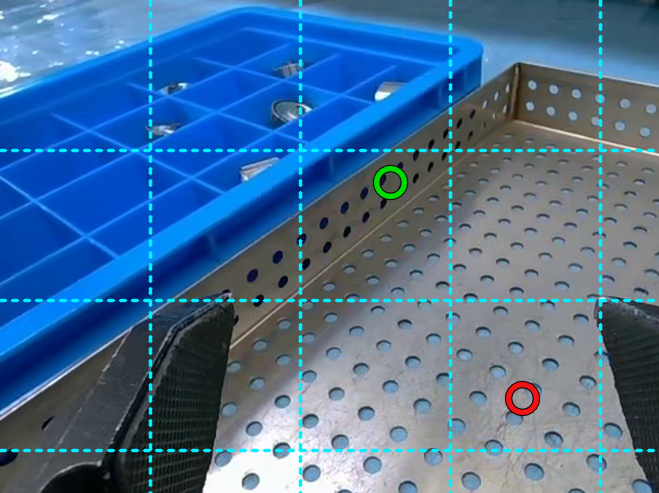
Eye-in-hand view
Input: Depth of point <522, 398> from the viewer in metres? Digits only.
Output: 0.188
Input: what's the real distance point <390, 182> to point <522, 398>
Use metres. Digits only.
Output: 0.127
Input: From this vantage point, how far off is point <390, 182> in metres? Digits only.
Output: 0.272
